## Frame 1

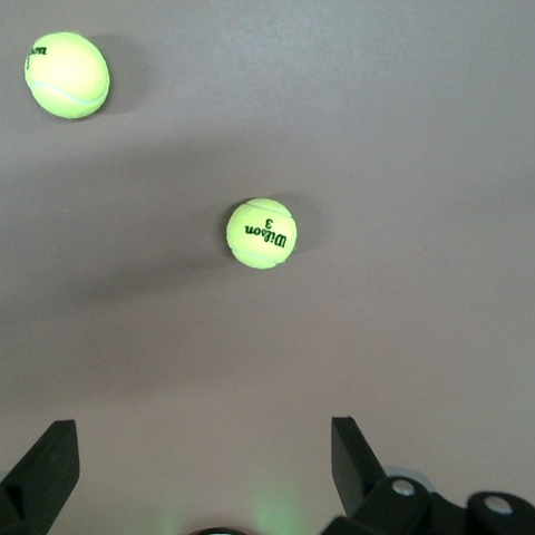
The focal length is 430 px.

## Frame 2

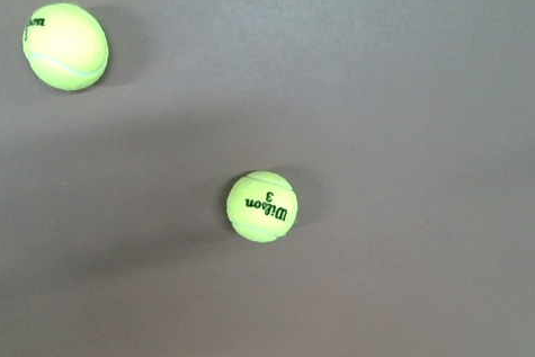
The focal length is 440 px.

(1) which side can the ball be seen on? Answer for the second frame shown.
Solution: left
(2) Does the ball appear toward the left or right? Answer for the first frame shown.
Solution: left
